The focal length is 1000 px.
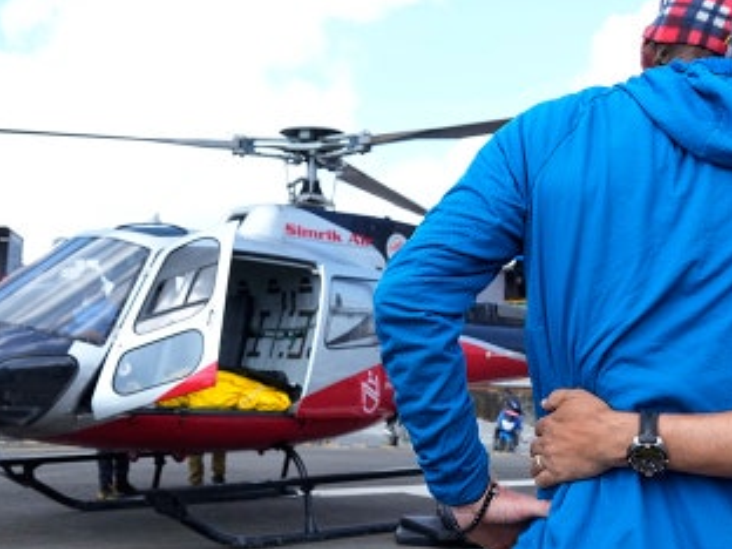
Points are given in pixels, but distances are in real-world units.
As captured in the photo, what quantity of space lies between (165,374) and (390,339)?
5.49 metres

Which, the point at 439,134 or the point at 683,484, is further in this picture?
the point at 439,134

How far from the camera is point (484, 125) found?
304 inches

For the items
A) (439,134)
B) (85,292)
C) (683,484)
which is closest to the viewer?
(683,484)

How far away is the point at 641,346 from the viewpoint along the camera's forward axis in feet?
4.69

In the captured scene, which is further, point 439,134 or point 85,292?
point 439,134

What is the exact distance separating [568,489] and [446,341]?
11.2 inches

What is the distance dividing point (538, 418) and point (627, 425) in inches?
8.5

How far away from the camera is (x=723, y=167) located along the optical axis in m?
1.43

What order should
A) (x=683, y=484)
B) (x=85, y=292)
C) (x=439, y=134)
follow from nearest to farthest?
1. (x=683, y=484)
2. (x=85, y=292)
3. (x=439, y=134)

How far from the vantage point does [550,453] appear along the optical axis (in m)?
1.49

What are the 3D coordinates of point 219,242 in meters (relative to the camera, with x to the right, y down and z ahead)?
(-1.04, -0.23, 7.28)

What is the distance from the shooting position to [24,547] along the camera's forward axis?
265 inches

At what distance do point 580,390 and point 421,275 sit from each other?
11.7 inches

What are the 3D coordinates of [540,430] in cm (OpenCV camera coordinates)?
(26, 24, 150)

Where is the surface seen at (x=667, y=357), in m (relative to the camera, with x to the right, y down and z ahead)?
(0.44, 0.12, 1.42)

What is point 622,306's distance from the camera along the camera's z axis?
1436 mm

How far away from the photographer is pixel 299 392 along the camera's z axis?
25.2ft

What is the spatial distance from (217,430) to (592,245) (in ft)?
19.7

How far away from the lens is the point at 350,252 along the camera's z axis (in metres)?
8.38

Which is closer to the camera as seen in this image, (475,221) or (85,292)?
(475,221)

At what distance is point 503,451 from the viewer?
16.6 metres

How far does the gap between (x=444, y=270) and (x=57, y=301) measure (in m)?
5.74
